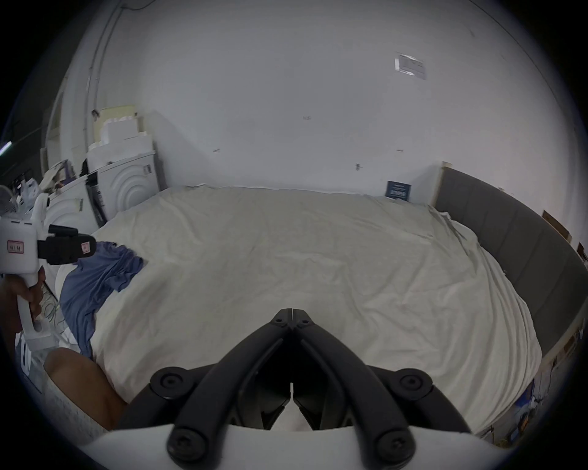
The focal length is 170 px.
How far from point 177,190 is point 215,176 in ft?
1.002

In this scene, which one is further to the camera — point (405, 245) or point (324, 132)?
point (324, 132)

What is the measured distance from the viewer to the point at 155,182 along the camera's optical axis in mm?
1107

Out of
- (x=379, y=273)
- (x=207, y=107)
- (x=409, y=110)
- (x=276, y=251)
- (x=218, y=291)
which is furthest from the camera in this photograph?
(x=207, y=107)

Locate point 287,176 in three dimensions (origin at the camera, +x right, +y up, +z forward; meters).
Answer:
(-0.046, 0.390, 1.108)

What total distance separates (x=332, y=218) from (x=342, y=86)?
0.838 meters

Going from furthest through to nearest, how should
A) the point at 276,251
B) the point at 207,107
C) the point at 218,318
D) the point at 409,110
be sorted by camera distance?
the point at 207,107 > the point at 409,110 > the point at 276,251 > the point at 218,318

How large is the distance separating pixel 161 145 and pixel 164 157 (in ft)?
0.388

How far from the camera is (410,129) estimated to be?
2.636 ft

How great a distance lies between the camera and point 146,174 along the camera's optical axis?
3.272ft

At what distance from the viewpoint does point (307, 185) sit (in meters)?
1.117

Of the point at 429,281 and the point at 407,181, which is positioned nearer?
the point at 429,281

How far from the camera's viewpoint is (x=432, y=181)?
3.044ft

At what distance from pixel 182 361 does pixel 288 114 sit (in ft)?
3.941

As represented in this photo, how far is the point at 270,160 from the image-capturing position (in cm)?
107.2

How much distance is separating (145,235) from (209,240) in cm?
32.0

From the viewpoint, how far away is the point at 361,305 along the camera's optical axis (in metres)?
0.342

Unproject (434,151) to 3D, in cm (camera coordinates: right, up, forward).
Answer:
(94.5, 56.1, 82.7)

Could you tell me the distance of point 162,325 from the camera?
264mm

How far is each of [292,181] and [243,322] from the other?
0.976 meters

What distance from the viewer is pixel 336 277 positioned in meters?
0.413

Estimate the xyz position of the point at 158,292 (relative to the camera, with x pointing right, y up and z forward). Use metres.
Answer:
(-0.337, -0.143, 0.332)

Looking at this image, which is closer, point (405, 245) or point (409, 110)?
point (405, 245)
